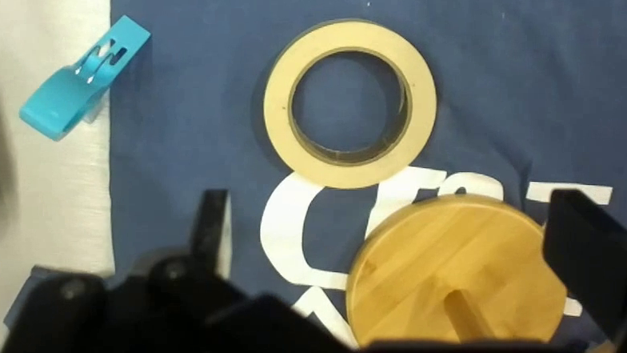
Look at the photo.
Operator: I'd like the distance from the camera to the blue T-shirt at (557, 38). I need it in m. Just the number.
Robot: 0.402
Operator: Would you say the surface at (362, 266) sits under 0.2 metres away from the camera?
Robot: No.
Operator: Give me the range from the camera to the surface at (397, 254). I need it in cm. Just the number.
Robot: 44.2
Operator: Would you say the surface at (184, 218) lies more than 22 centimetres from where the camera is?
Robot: Yes.
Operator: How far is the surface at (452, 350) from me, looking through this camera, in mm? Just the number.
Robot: 99
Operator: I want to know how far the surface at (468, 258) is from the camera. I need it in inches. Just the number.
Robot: 17.6
